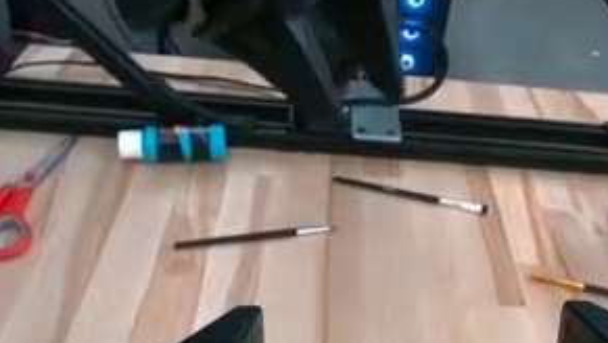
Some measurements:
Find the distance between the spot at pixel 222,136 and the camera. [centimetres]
67.4
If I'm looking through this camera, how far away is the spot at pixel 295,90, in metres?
0.326
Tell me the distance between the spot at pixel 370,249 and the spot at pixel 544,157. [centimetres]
23.8
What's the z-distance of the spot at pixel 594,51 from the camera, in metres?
2.974
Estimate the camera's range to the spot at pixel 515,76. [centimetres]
274.5
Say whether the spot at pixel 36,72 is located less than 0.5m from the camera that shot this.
No
